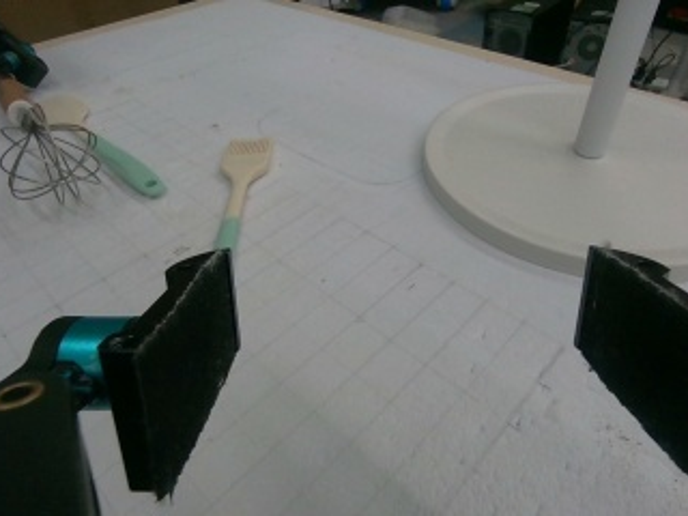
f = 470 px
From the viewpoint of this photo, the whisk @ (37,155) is 13.7 in away.
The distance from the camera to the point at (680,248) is 8.8 in.
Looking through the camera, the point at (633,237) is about 9.1 in away.
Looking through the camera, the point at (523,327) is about 8.2 in away.
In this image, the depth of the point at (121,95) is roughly 16.5 in.
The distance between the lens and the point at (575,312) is 8.4 in.
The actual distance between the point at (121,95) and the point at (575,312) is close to 15.9 in.
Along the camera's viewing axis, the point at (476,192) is 10.5 in out.
